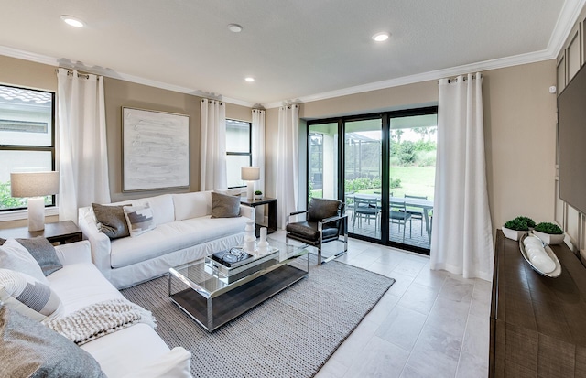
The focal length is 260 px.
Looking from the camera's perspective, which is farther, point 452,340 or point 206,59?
point 206,59

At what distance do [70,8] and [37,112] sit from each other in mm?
1778

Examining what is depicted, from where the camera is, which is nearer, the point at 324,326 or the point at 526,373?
the point at 526,373

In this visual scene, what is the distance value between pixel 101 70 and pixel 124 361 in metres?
3.67

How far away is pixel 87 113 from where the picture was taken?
3371 millimetres

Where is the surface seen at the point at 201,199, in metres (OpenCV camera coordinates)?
(-1.50, 0.17, 4.32)

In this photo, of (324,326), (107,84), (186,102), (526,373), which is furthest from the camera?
(186,102)

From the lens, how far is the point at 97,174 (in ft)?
11.6

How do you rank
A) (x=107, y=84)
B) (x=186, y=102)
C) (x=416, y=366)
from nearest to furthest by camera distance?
1. (x=416, y=366)
2. (x=107, y=84)
3. (x=186, y=102)

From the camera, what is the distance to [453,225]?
3375 mm

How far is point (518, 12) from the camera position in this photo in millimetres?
2104

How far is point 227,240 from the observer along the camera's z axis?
12.8 feet

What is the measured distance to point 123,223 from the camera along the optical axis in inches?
124

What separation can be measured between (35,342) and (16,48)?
3.62 meters

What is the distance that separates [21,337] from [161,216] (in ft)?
10.3

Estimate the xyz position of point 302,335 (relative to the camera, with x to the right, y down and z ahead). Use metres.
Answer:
(0.08, 1.21, 2.17)

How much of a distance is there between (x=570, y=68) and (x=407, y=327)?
2638mm

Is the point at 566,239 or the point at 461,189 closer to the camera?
the point at 566,239

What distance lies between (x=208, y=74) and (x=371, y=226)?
351cm

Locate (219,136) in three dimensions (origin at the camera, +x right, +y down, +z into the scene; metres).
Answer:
(-1.33, -0.94, 4.76)

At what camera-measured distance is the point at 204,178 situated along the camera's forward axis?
15.1ft

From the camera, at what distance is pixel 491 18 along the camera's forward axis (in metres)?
2.20

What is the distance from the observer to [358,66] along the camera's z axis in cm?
328
